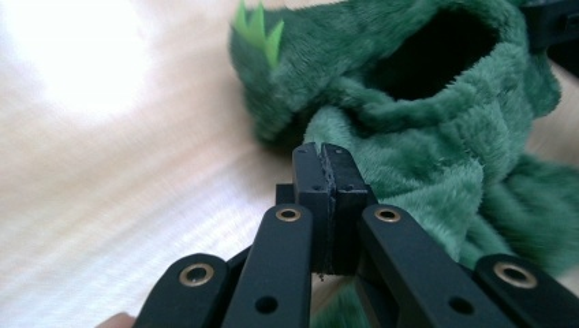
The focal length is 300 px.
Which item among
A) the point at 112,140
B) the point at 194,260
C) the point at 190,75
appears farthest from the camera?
the point at 190,75

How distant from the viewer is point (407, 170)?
0.362 ft

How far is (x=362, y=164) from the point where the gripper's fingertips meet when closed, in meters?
0.021

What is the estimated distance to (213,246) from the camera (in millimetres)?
130

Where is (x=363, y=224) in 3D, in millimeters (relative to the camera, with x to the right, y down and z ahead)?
(17, 14, 70)

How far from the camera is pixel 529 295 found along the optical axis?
4.9 centimetres

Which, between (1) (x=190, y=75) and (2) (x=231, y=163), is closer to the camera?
(2) (x=231, y=163)

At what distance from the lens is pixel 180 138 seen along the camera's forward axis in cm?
15.6

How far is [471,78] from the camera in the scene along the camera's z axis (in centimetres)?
11.9

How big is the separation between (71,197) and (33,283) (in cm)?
3.5

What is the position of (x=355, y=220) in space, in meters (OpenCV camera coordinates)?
(0.018, 0.015, 0.080)

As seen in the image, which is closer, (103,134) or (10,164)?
(10,164)

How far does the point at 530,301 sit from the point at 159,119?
0.162 metres

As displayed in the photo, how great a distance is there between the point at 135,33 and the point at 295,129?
11.9cm

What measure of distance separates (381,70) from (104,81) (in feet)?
0.511

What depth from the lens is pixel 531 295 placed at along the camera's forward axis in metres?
0.049

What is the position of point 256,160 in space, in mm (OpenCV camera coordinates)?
(-19, -2, 164)

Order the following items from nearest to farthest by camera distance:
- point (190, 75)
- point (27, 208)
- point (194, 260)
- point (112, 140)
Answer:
point (194, 260), point (27, 208), point (112, 140), point (190, 75)

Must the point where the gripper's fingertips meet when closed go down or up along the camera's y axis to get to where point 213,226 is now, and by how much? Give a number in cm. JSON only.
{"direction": "down", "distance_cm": 2.1}

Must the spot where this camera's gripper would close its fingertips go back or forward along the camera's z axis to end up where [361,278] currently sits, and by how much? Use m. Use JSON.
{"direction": "back", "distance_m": 0.038}

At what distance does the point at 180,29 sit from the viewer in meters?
0.198

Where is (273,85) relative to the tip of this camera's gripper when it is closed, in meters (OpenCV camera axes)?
(-0.018, -0.047, 0.037)

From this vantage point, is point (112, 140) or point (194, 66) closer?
point (112, 140)

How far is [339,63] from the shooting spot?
0.152 m

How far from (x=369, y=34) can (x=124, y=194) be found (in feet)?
0.468

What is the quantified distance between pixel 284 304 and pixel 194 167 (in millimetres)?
114

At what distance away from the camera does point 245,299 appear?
0.049 meters
